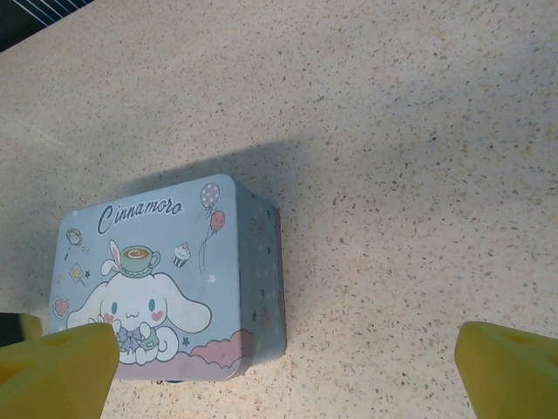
- What lateral offset separates the pale blue cartoon-printed tin box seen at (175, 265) from the gripper's fingertips in meters?
- 0.071 m left
- Approach-axis distance from fingertips to the pale blue cartoon-printed tin box, please. I need it in meters.
- 0.119 m
